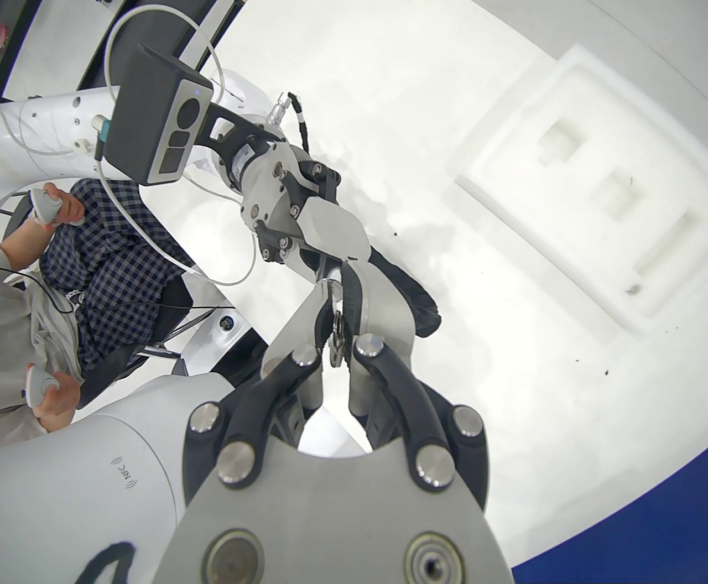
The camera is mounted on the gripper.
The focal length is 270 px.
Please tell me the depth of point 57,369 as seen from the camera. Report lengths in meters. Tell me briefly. Its depth is about 0.592 m.
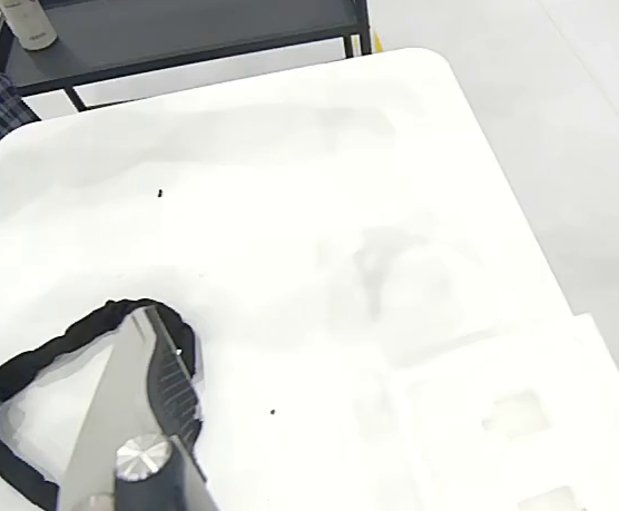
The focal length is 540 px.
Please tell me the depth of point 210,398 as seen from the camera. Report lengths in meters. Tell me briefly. Its depth is about 0.525 m.
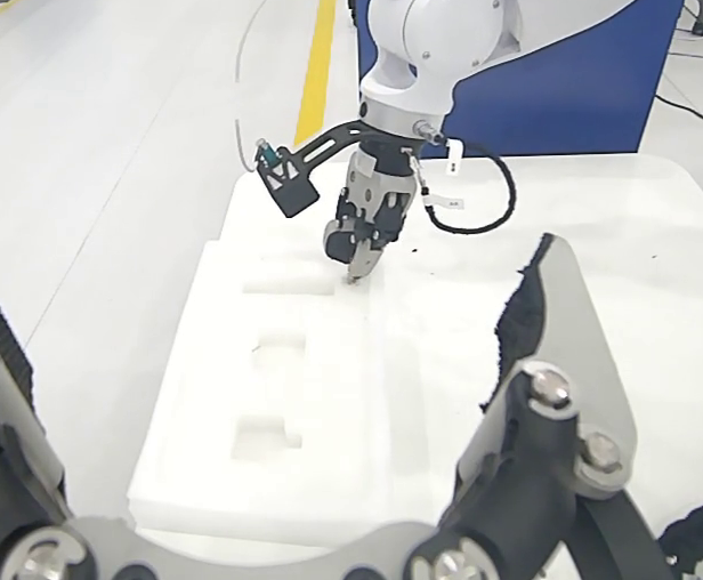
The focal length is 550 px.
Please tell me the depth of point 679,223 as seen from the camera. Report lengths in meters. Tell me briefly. Its depth is about 0.692 m.
